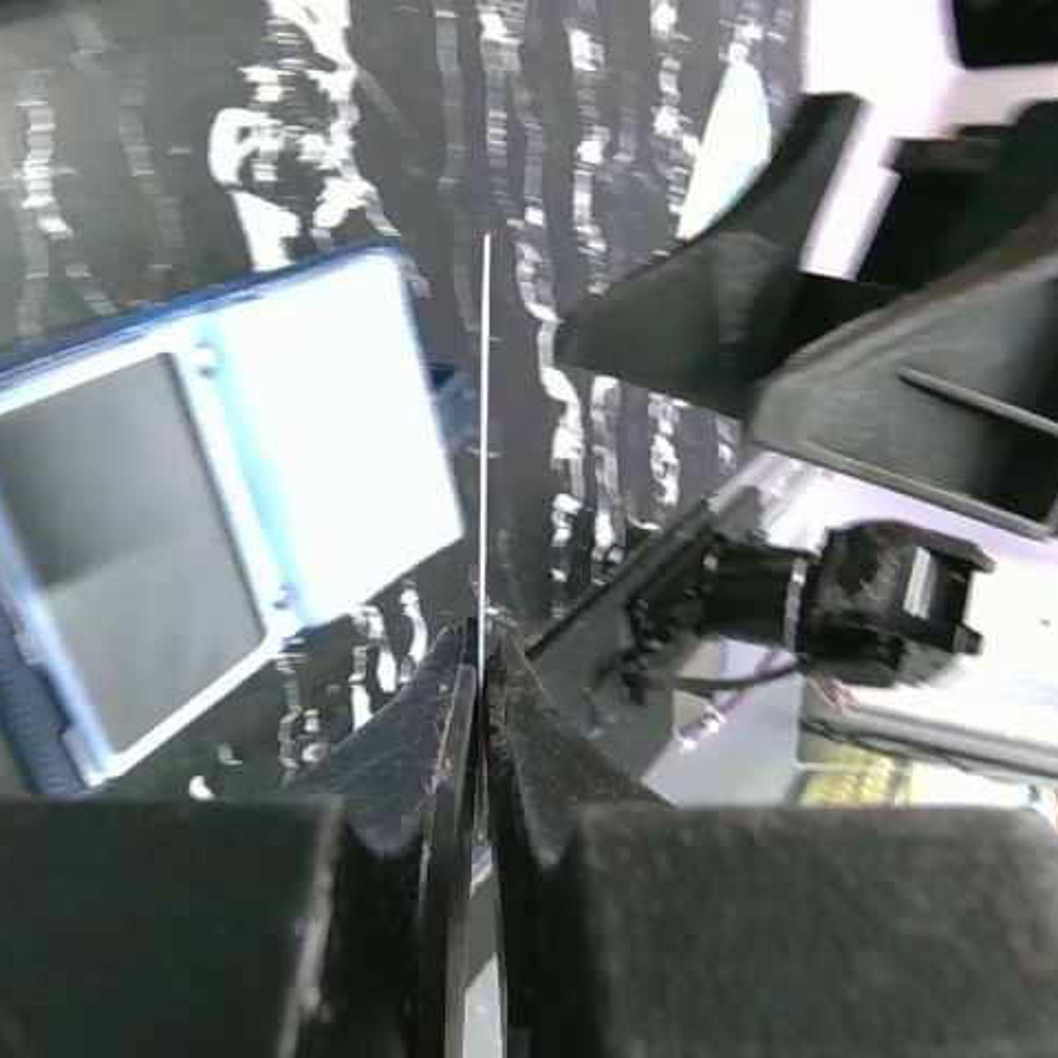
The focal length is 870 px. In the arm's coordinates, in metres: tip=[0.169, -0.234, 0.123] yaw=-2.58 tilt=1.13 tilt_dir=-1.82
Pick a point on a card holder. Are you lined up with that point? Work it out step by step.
Card holder: pixel (157, 494)
Going straight down, the gripper lands at: (127, 568)
Error right in the image ≈ 0.010 m
Error up in the image ≈ 0.016 m
Image right, in the arm's axes = (cos(yaw), sin(yaw)) = (cos(-2.58), sin(-2.58)) = (-0.846, -0.533)
Image up, in the arm's axes = (-sin(yaw), cos(yaw)) = (0.533, -0.846)
Move = error right × image right + error up × image up = 0.010 × (-0.846, -0.533) + 0.016 × (0.533, -0.846) = (0.000, -0.019) m
Goal = tip + move = (0.169, -0.234) + (0.000, -0.019) = (0.169, -0.253) m
Length of the move = √(0.000² + (-0.019)²) = 0.019 m
Lined up (within 0.02 m)? 0.019 < 0.02, so yes
